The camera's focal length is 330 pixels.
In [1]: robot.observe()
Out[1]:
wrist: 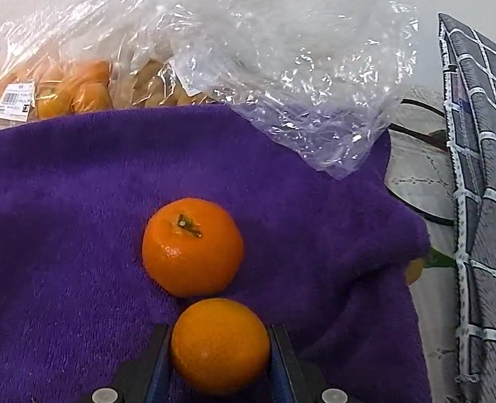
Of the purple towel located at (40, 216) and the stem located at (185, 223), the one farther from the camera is the purple towel.
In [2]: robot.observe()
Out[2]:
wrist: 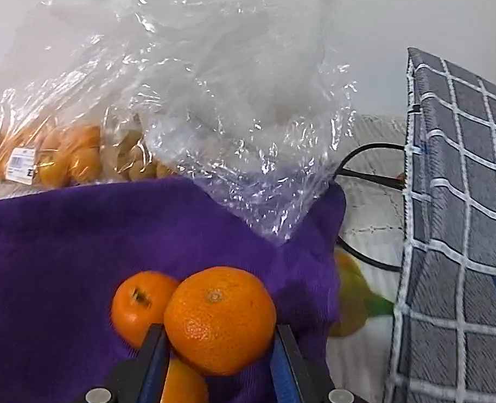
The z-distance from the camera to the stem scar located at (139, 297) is 0.15m.
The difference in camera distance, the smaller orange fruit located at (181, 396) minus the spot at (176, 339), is 0.02m.
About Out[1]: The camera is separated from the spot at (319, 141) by 0.17m.
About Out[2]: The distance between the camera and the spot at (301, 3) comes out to 0.15m.
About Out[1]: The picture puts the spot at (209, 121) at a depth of 0.20m.
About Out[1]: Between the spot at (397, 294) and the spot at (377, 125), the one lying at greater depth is the spot at (377, 125).
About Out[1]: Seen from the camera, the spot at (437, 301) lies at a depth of 0.15m.
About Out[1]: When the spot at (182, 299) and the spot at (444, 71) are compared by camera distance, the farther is the spot at (444, 71).
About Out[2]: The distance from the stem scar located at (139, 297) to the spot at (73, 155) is 0.20m.
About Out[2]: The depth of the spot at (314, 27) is 0.15m.
